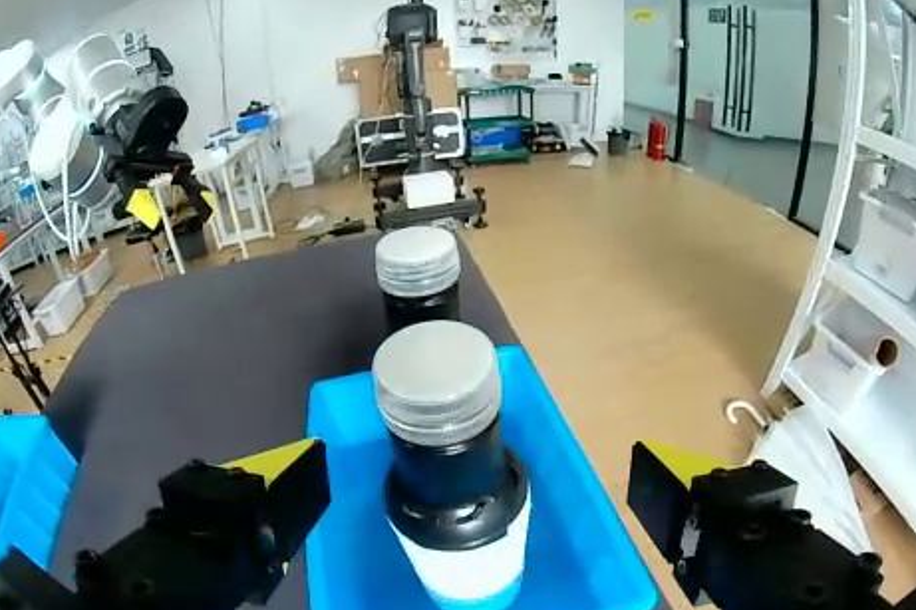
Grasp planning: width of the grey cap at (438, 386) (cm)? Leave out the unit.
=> 3.7
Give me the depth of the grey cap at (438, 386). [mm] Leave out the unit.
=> 119
